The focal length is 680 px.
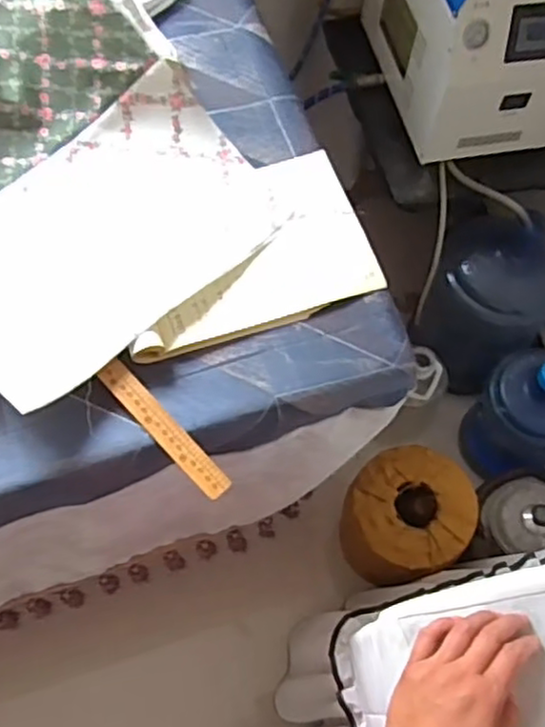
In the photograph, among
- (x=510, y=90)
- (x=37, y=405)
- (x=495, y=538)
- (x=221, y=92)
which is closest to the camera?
(x=37, y=405)

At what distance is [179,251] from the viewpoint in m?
0.731

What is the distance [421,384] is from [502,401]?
0.152 m

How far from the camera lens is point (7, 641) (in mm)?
1245

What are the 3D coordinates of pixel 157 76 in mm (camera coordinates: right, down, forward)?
(-119, -298, 756)

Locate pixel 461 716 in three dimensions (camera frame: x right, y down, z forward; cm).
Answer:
(13.8, 25.7, 46.6)

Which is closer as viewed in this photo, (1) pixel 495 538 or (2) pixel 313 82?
(1) pixel 495 538

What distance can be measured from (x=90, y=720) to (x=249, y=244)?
1.011 meters

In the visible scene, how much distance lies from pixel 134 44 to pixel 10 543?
1.812ft

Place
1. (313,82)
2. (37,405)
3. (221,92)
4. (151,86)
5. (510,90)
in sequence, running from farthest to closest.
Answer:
(313,82) > (510,90) > (221,92) > (151,86) > (37,405)

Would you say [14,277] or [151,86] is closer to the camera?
[14,277]

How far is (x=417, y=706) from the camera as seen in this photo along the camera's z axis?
19.20 inches

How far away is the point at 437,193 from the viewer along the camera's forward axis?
1.220 m

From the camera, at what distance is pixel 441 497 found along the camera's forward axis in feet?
3.802

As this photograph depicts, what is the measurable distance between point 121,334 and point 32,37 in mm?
325

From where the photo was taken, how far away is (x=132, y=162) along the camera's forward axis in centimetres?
76.1

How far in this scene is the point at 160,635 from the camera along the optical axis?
4.461 feet

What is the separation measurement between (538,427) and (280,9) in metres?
0.941

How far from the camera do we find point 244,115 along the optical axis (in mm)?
833

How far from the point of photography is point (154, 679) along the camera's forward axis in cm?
133.2

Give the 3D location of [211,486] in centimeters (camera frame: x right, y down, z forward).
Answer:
(-5.7, 11.7, 63.4)

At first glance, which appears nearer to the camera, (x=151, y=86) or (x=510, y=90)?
(x=151, y=86)

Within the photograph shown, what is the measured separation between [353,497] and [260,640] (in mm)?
534
